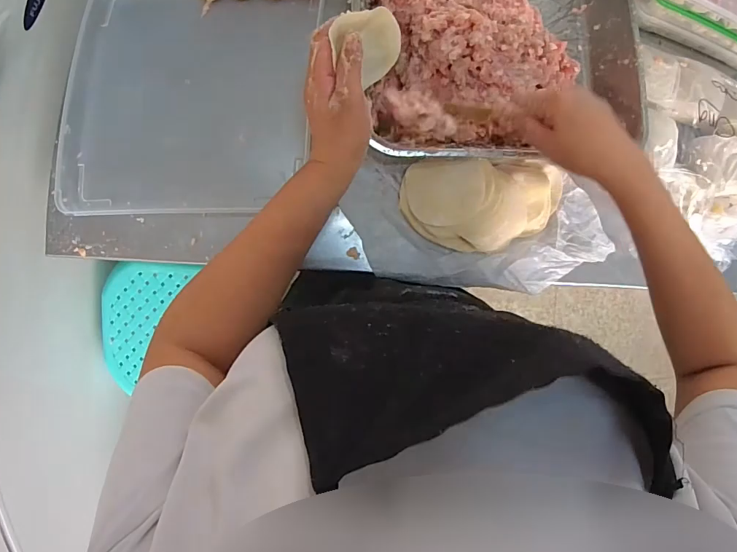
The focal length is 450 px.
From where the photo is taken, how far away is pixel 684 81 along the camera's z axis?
1.369 ft

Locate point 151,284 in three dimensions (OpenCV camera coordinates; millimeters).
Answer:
(-370, 14, 697)

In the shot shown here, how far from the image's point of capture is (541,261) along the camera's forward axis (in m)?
0.49

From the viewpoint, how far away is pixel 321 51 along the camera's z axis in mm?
330

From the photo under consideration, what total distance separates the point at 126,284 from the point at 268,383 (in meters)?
0.59

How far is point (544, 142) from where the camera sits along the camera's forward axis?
338mm

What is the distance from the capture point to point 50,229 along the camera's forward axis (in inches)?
17.86

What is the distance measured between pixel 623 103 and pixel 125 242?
0.60m

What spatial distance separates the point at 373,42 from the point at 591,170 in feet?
0.71

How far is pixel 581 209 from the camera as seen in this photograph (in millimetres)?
489

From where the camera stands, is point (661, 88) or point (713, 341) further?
point (661, 88)

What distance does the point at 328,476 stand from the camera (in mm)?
182

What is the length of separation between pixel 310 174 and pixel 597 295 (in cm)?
130.0

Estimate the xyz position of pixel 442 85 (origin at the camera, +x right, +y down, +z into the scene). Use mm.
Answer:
(70, -193, 420)

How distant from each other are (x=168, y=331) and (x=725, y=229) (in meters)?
0.67

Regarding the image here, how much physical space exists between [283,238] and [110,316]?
531 millimetres

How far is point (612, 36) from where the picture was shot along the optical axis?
42.8 centimetres

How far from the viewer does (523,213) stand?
0.48 m

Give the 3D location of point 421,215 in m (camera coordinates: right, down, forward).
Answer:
(0.054, -0.062, 0.454)
